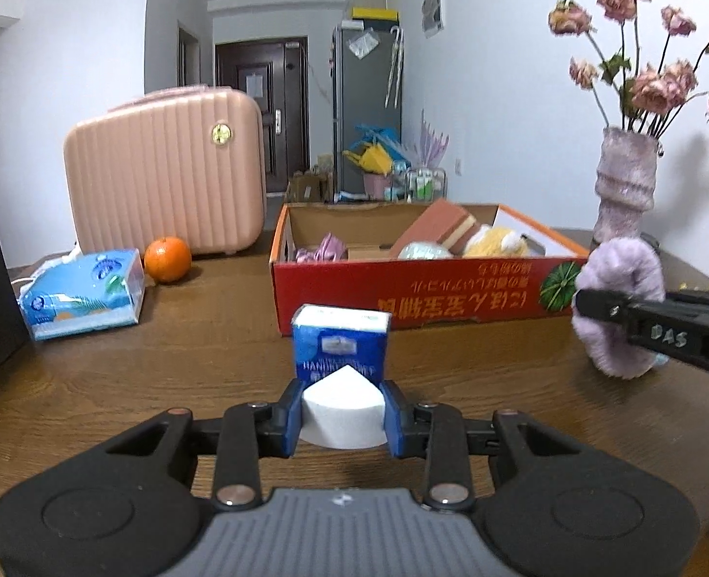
Does the spot at <355, 286> appear closer to the camera than the spot at <489, 416> in this picture? Write 1 for yes and 0 for no.
0
Quick one: depth of the spot at <304, 175>? Answer in cm.
417.5cm
checking depth order, the spot at <208, 231> or the spot at <262, 434> nearer the camera?
the spot at <262, 434>
What's the depth to the spot at <197, 362>? Answer in cm.
28.3cm
Estimate depth: the spot at <614, 367>. Answer in cm.
19.3cm
how far apart the spot at <355, 286> and the spot at <489, 416>
Answer in cm.
14.9cm
